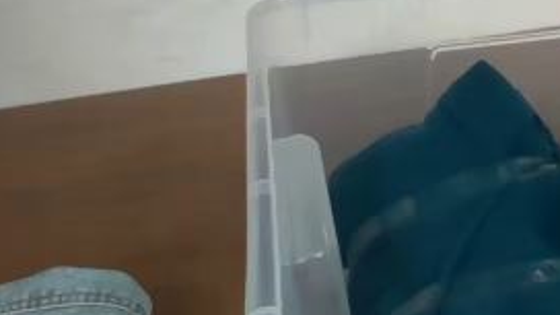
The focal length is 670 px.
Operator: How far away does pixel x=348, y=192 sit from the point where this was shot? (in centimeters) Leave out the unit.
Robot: 34.5
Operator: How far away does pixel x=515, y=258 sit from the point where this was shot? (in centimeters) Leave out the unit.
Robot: 26.5
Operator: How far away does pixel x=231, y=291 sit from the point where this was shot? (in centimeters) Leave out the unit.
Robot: 36.9
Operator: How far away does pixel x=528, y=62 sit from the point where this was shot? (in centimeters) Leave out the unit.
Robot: 37.3
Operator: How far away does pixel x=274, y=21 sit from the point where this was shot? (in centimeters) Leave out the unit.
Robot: 34.6
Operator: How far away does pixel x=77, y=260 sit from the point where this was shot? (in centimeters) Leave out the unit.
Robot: 40.8
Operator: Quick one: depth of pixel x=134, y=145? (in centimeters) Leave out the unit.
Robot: 52.6
